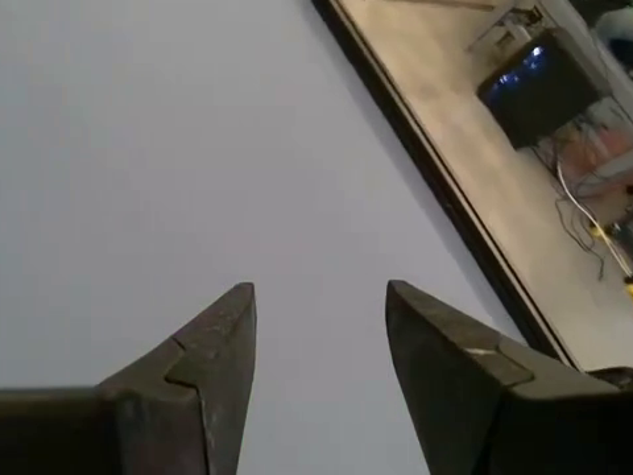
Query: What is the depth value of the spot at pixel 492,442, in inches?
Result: 2.5
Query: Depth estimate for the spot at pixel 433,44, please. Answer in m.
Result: 2.714
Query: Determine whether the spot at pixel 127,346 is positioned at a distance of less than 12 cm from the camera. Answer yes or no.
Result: no
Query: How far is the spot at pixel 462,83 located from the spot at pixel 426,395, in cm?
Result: 289.2
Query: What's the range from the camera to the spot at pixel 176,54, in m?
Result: 0.301
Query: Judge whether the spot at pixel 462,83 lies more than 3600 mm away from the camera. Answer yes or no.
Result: no
